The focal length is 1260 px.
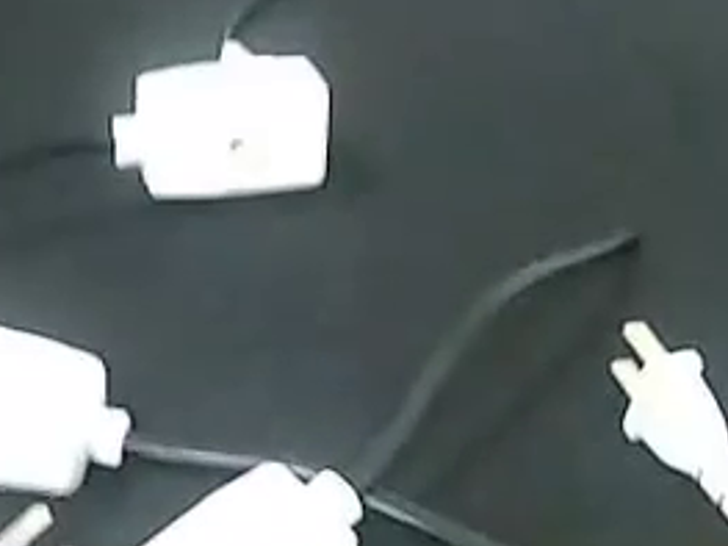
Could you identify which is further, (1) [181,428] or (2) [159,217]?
(2) [159,217]

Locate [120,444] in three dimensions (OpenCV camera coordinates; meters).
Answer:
(-0.054, 0.038, 0.277)

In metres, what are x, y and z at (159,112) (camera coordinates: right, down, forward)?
(-0.052, -0.041, 0.325)

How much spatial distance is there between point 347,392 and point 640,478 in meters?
0.070

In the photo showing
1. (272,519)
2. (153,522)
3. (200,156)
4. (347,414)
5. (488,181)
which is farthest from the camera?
(488,181)

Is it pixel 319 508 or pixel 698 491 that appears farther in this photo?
pixel 698 491

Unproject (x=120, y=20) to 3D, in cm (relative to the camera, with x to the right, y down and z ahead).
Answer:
(-7.4, -7.6, 38.8)

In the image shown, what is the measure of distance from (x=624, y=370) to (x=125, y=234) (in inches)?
5.15

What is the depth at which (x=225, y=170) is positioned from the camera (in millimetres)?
333

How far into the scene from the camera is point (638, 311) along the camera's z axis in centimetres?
32.3

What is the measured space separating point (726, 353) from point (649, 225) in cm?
4.5

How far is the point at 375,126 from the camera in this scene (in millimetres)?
364

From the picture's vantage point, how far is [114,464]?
0.902 feet

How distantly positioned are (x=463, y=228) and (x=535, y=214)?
2.1 cm

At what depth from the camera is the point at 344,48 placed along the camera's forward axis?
38.7cm

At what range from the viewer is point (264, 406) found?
0.294 m

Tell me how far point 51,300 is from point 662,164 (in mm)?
172

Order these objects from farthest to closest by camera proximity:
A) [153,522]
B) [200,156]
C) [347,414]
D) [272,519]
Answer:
[200,156] > [347,414] > [153,522] > [272,519]

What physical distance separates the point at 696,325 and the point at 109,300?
0.147 metres

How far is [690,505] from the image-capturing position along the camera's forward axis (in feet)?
0.932

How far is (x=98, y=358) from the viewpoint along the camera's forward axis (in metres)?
0.299

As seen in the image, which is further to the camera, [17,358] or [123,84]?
[123,84]

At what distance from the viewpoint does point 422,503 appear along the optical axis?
279mm
